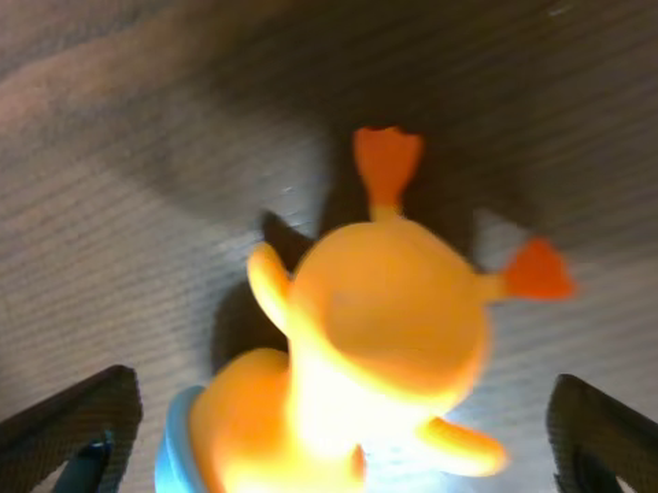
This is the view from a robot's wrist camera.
(1) Point <357, 410> or point <313, 110>, which one's closer? Reply in plain English.
Solution: Comparing point <313, 110> with point <357, 410>, the nearer to the camera is point <357, 410>.
(2) What's the distance to point <335, 163> from the camera position, in metres? Reply in plain English.
Solution: The camera is separated from point <335, 163> by 0.122 m.
(3) Camera-to-point <61, 280> range, in metres? Reply in plain English.
Solution: Relative to the camera, point <61, 280> sits at a depth of 0.146 m.
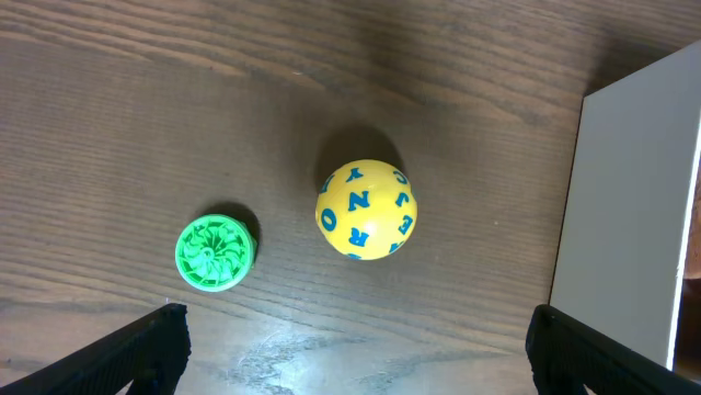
(4) Point <628, 278> or point <313, 185>, which one's closer? Reply in plain English.
Solution: Comparing point <313, 185> with point <628, 278>, the nearer to the camera is point <628, 278>.
(5) What's the distance to point <551, 190> from the camera position, in metres? Reply in plain English.
Solution: The camera is separated from point <551, 190> by 0.282 m.
(6) Camera-to-point <353, 295> range, in metres? Reply in plain English.
Solution: Relative to the camera, point <353, 295> sits at a depth of 0.267 m.
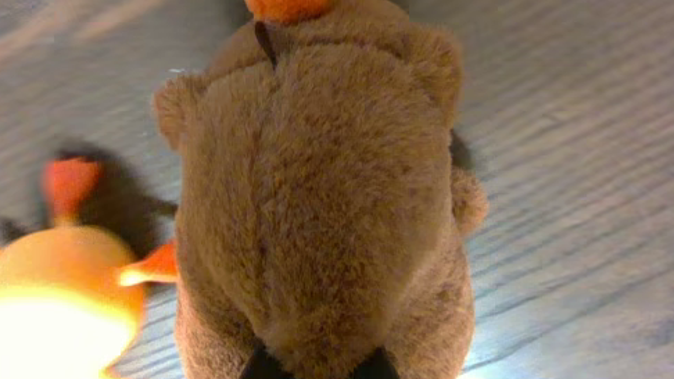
(7) Point <562, 201> or point <20, 333>, which one's closer? Reply in plain English.
Solution: Comparing point <20, 333> with point <562, 201>, the nearer to the camera is point <20, 333>.
(8) What's the distance to point <9, 186> from the camera position, in metres? Reply in plain English.
Solution: The camera is separated from point <9, 186> by 0.159 m.
(9) Camera-to-point <642, 371> range, in metres? Reply in plain English.
Solution: Relative to the camera, point <642, 371> sits at a depth of 0.175 m.
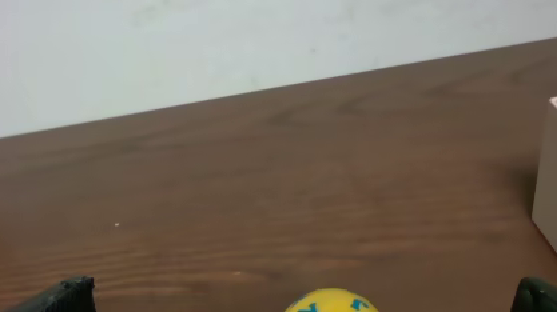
(10) Point <369, 183> or point <58, 11>, which one's closer? Reply in plain English.
Solution: Comparing point <58, 11> with point <369, 183>, the nearer to the camera is point <369, 183>.
(11) What's the distance to point <461, 88> from the camera position, in metres? Reply in plain English.
Solution: The camera is separated from point <461, 88> by 0.507 m.
(12) Camera-to-point <199, 134> range, in metres? Reply in plain English.
Solution: Relative to the camera, point <199, 134> sits at a depth of 0.546 m.
